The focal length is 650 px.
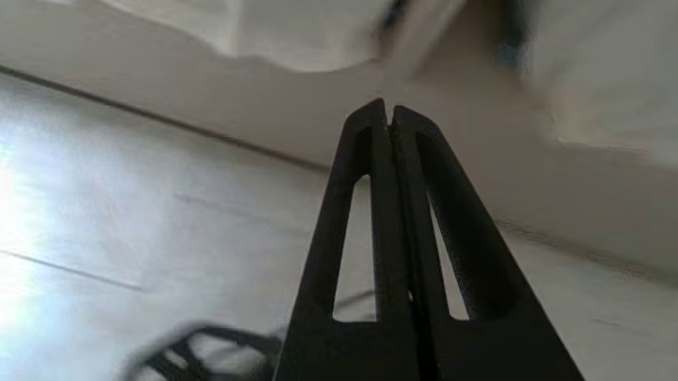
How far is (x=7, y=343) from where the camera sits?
1.07 m

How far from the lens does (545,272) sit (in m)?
1.38

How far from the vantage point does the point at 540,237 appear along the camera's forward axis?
134.0cm

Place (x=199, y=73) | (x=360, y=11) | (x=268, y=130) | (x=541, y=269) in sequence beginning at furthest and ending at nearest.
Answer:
1. (x=541, y=269)
2. (x=268, y=130)
3. (x=199, y=73)
4. (x=360, y=11)

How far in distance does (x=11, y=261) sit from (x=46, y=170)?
0.535 feet

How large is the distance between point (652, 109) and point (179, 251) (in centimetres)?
79.1

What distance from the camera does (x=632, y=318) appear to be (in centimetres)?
139.1

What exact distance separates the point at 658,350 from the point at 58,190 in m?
1.23

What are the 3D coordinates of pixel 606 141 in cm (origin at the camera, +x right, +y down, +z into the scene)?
(39.0, -7.3, 95.0)

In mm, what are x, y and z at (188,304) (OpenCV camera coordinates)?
(-259, 195, 1143)

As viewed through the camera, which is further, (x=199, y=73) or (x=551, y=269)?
(x=551, y=269)

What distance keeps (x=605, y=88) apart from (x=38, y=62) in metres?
0.91

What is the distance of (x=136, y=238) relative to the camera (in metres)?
1.15

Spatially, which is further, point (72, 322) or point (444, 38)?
point (72, 322)

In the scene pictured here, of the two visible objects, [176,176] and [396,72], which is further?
[176,176]

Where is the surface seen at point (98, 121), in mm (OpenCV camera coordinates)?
(-434, -126, 1172)

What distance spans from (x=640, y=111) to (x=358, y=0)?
429 mm

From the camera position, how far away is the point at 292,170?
1.23m

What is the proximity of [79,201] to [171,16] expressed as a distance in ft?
1.46

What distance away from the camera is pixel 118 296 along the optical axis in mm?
1123

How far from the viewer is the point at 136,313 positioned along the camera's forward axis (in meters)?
1.12

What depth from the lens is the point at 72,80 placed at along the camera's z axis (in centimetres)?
112.3

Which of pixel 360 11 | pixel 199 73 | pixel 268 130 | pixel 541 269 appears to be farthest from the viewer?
pixel 541 269
